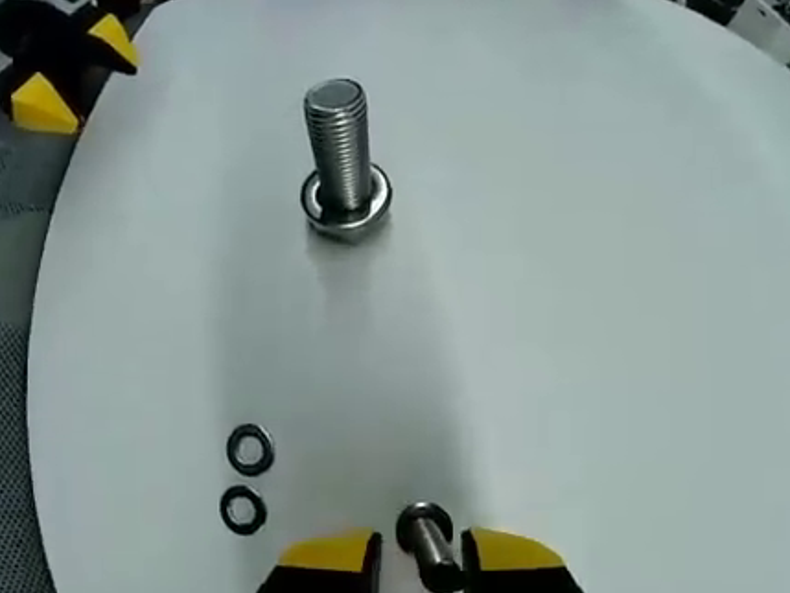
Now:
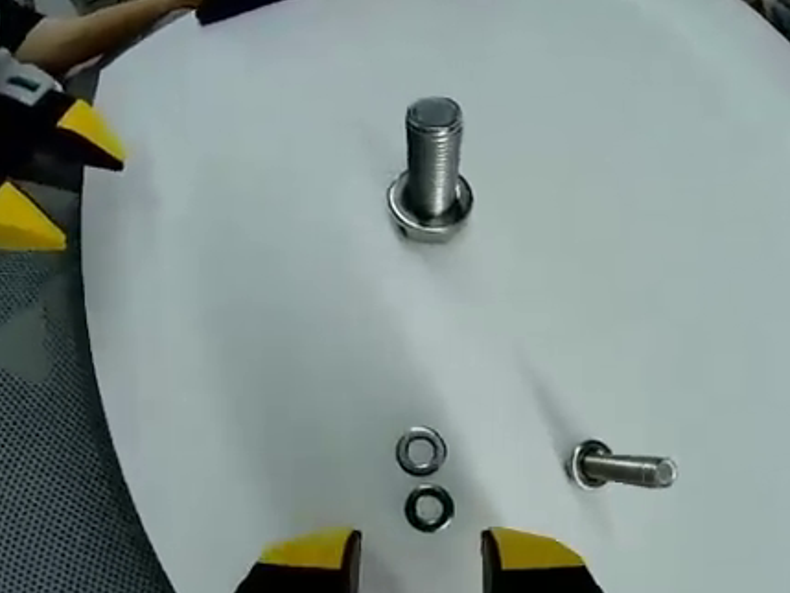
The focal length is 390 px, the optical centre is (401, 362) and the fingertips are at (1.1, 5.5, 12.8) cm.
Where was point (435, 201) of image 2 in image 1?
[339, 194]
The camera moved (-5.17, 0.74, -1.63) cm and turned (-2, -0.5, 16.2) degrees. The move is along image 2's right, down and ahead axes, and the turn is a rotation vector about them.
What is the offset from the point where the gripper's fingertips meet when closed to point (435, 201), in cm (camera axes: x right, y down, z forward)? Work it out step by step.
Match in image 1: (339, 194)
Lens distortion: small
Without the rotation = (339, 194) rotated by (2, 0.5, -16.2) degrees = (295, 202)
Parallax in x = 295 - 435 = -140 px
Pixels from centre = 295 - 401 = -106 px
Depth = (focal length * move right - pixels from centre * move ahead) / parallax = (390 * (-5.17) - (-106) * (-1.63)) / (-140) = (-2016.3 - 172.78) / (-140) = -2189.08 / (-140) = 15.6 cm
Right of the camera: about 1.4 cm
Down from the camera: about -6.9 cm
From the fingertips = (right, down, depth) - fingertips = (1.4, -6.9, 15.6) - (1.1, 5.5, 12.8) = (0.3, -12.4, 2.8) cm
Between the fingers? no
